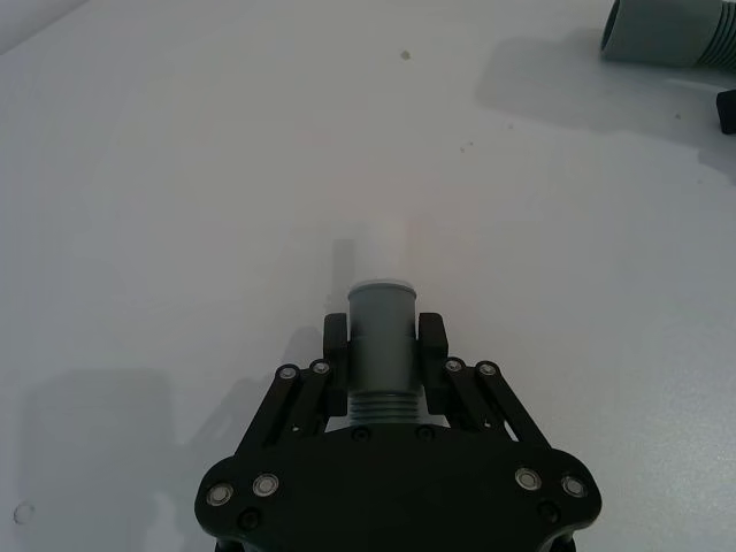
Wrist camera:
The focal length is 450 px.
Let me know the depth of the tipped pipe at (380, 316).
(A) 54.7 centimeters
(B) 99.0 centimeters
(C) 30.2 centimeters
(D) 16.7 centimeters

D

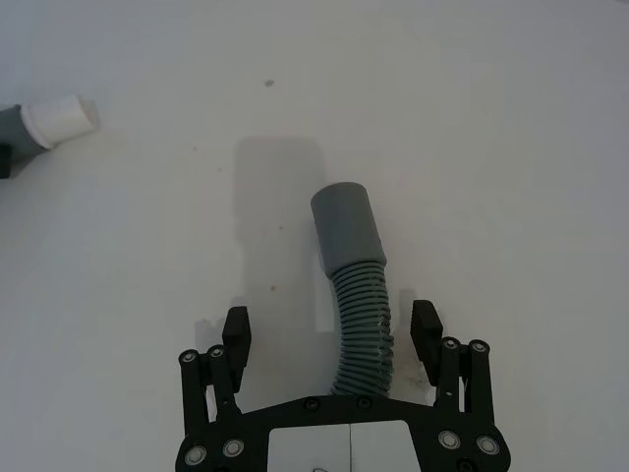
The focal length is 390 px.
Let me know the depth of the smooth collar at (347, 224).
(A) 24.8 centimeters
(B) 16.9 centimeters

B

